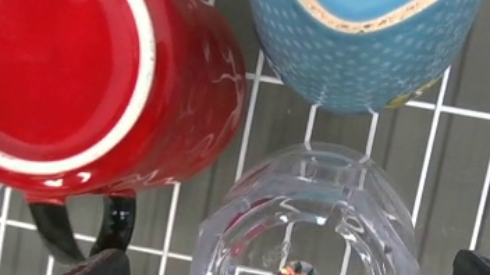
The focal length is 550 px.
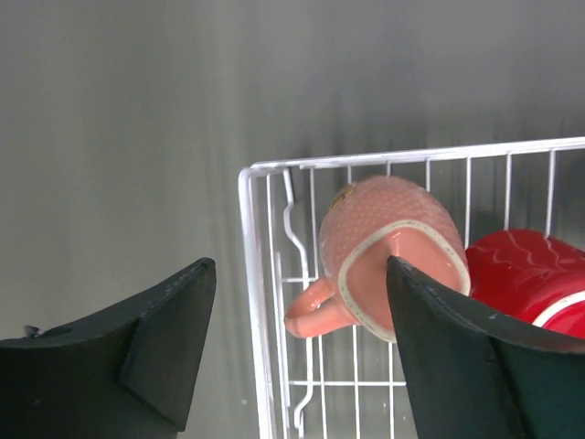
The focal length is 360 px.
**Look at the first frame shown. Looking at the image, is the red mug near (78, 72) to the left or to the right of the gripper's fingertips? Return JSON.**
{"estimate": "left"}

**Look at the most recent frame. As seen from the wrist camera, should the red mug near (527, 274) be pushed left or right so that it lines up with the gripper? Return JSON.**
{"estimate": "left"}

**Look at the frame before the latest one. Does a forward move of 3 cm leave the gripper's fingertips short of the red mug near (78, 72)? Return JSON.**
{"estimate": true}

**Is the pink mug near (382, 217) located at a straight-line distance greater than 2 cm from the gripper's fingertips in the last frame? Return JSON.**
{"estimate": true}

